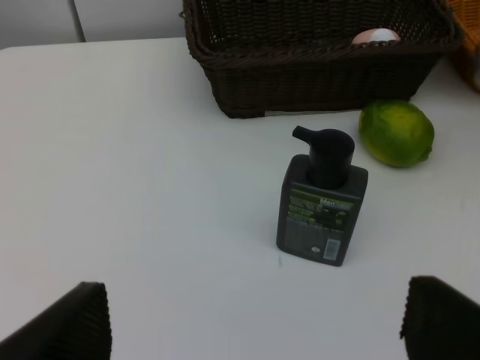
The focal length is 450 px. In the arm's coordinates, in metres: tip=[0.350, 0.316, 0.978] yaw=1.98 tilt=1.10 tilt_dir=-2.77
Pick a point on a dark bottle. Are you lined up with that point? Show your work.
Dark bottle: at (324, 189)
Going straight down, the gripper lands: below the picture
Error right in the picture ≈ 0.071 m
Error up in the picture ≈ 0.161 m
Picture right, in the arm's axes = (cos(yaw), sin(yaw)) = (cos(1.98), sin(1.98)) = (-0.398, 0.917)
Picture up, in the arm's axes = (-sin(yaw), cos(yaw)) = (-0.917, -0.398)
Move = error right · picture right + error up · picture up = 0.071 · (-0.398, 0.917) + 0.161 · (-0.917, -0.398) = (-0.176, 0.001) m
Goal = tip + move = (0.350, 0.316) + (-0.176, 0.001) = (0.174, 0.317) m
Distance to move = √((-0.176)² + 0.001²) = 0.176 m
Lined up (within 0.02 m)? 0.176 ≥ 0.02, so no
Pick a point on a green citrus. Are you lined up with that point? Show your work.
Green citrus: at (397, 133)
Going straight down, the gripper lands: below the picture
Error right in the picture ≈ 0.170 m
Error up in the picture ≈ 0.275 m
Picture right, in the arm's axes = (cos(yaw), sin(yaw)) = (cos(1.98), sin(1.98)) = (-0.398, 0.917)
Picture up, in the arm's axes = (-sin(yaw), cos(yaw)) = (-0.917, -0.398)
Move = error right · picture right + error up · picture up = 0.170 · (-0.398, 0.917) + 0.275 · (-0.917, -0.398) = (-0.320, 0.046) m
Goal = tip + move = (0.350, 0.316) + (-0.320, 0.046) = (0.030, 0.362) m
Distance to move = √((-0.320)² + 0.046²) = 0.323 m
Lined up (within 0.02 m)? 0.323 ≥ 0.02, so no
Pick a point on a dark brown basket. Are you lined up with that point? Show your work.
Dark brown basket: at (275, 55)
Going straight down, the gripper lands: below the picture
Error right in the picture ≈ 0.042 m
Error up in the picture ≈ 0.334 m
Picture right, in the arm's axes = (cos(yaw), sin(yaw)) = (cos(1.98), sin(1.98)) = (-0.398, 0.917)
Picture up, in the arm's axes = (-sin(yaw), cos(yaw)) = (-0.917, -0.398)
Move = error right · picture right + error up · picture up = 0.042 · (-0.398, 0.917) + 0.334 · (-0.917, -0.398) = (-0.323, -0.094) m
Goal = tip + move = (0.350, 0.316) + (-0.323, -0.094) = (0.027, 0.222) m
Distance to move = √((-0.323)² + (-0.094)²) = 0.336 m
Lined up (within 0.02 m)? 0.336 ≥ 0.02, so no
